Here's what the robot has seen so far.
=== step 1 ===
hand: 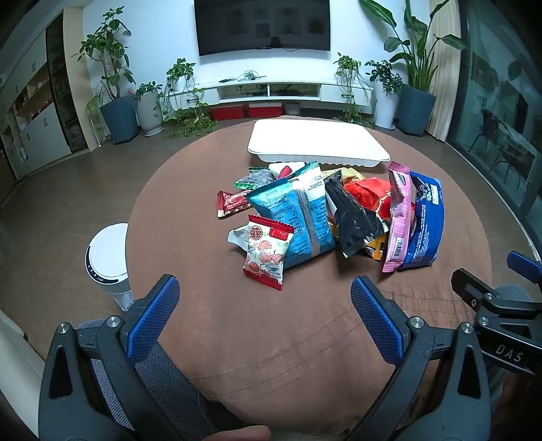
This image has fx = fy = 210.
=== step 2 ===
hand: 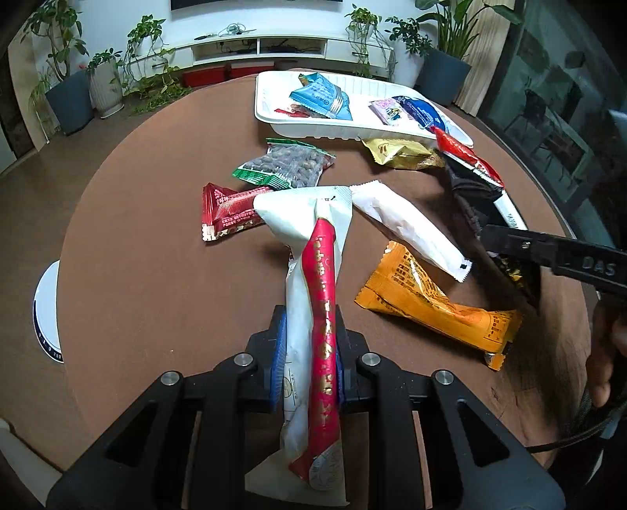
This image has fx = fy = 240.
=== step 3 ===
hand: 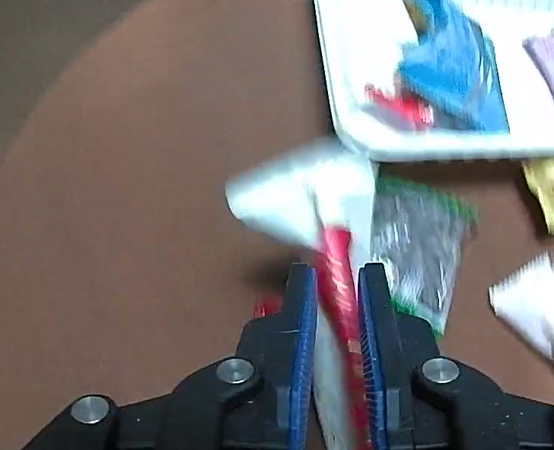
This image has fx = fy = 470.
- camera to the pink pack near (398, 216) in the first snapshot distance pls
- 182 millimeters
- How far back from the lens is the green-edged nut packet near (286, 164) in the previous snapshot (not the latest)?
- 185 millimeters
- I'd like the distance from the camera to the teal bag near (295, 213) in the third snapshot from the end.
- 198 millimeters
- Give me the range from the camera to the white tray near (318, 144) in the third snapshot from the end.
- 396 millimeters
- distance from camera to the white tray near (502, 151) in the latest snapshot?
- 222 millimeters
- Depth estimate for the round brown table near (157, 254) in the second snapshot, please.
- 153 millimeters
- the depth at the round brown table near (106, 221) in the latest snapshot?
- 238 millimeters
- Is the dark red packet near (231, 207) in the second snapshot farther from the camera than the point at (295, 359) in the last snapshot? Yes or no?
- yes
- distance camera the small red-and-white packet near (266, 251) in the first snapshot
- 192 millimeters
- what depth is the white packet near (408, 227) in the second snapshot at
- 170 millimeters
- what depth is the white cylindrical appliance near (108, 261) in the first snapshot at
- 417 millimeters
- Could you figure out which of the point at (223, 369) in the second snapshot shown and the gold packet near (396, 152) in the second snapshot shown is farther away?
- the gold packet near (396, 152) in the second snapshot shown
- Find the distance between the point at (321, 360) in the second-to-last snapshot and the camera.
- 83 millimeters
